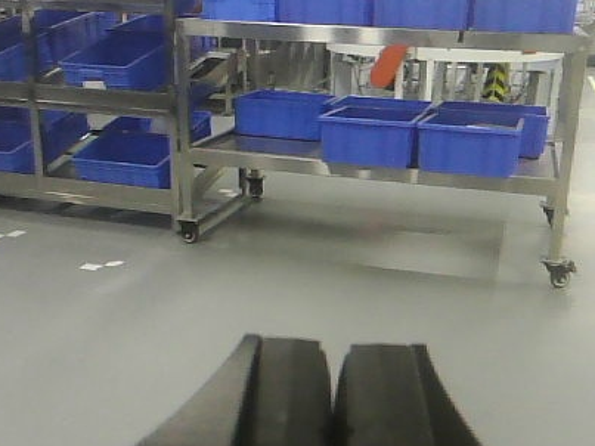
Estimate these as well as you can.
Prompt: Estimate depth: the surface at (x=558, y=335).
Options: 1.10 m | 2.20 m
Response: 2.20 m

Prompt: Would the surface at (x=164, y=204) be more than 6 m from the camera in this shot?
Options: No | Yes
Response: No

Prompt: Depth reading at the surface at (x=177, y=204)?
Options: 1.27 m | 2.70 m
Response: 2.70 m

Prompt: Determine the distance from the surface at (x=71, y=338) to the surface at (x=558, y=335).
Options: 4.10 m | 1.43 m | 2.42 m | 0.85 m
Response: 1.43 m

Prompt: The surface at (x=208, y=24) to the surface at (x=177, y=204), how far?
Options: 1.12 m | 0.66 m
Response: 0.66 m

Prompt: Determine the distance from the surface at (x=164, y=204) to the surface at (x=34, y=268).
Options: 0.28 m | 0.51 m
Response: 0.51 m

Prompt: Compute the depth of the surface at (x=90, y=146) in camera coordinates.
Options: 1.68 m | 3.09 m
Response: 3.09 m

